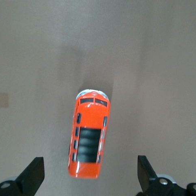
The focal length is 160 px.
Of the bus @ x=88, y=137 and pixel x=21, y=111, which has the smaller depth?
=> bus @ x=88, y=137
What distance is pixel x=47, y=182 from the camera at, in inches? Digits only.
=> 10.5
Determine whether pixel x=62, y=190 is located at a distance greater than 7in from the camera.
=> Yes.
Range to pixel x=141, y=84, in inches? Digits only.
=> 9.9
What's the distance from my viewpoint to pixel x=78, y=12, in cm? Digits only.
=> 22.6
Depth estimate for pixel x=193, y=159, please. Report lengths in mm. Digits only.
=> 285
